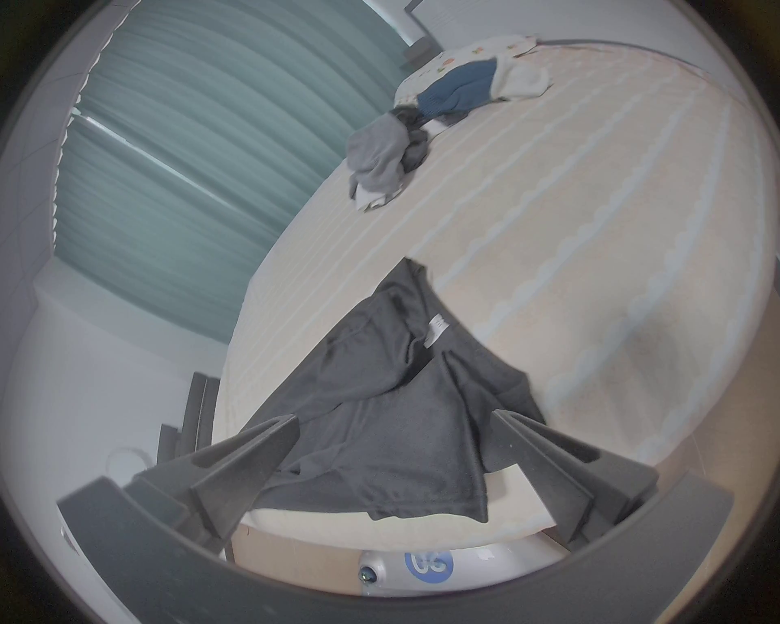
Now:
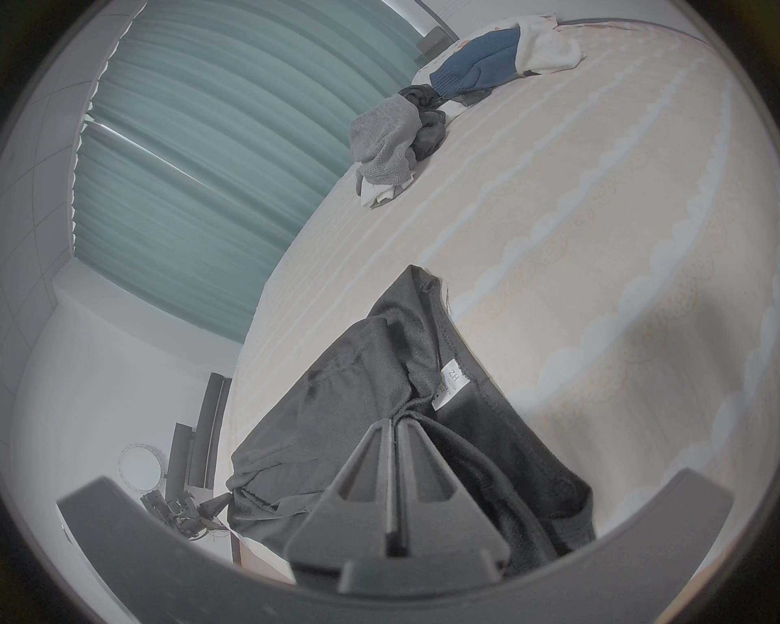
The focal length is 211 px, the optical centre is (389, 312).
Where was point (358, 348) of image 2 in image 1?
[369, 314]
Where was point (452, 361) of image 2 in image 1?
[437, 315]
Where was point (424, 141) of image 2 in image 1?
[411, 157]
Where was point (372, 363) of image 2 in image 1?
[382, 322]
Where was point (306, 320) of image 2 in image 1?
[309, 307]
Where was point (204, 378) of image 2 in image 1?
[187, 378]
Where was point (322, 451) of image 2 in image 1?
[343, 396]
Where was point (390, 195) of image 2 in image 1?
[382, 202]
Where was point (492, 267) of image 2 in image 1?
[460, 257]
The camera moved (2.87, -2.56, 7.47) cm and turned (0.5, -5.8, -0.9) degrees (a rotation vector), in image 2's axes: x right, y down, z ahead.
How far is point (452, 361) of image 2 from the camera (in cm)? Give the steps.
Same point in image 1: (437, 315)
Lens distortion: small
With the camera's turn undone = (437, 315) rotated by (-0.5, 5.8, 0.9) degrees = (460, 318)
Shift in y = 318 − 361 = -43 px
Pixels from centre = 318 − 312 = 6 px
Depth = (focal length × move down − pixels from centre × move ahead) / shift = (211 × (-2.56) − 6 × 7.47) / (-43) = (-540.16 − 44.82) / (-43) = -584.98 / (-43) = 13.6 cm
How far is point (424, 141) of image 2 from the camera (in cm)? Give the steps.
Same point in image 1: (411, 157)
Lens distortion: too large to triangulate
Depth by eye ≈ 29.2 cm
